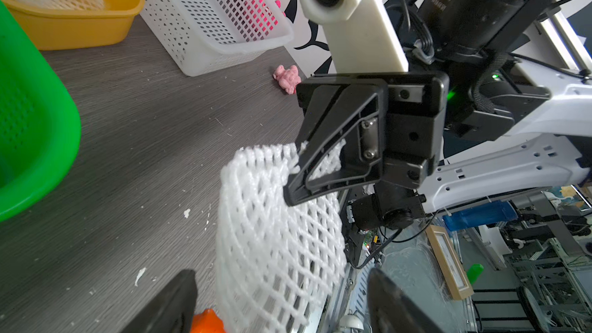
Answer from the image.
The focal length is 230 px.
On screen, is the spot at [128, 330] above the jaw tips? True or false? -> false
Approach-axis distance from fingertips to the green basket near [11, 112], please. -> 10.9 cm
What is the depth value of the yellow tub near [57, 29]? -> 23.6 cm
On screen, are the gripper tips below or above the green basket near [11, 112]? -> below
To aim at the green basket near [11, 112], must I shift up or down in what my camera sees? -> up
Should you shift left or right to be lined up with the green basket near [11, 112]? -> left
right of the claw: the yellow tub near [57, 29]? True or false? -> false
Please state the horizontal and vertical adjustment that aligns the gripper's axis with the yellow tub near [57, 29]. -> left by 22.9 cm and up by 9.1 cm
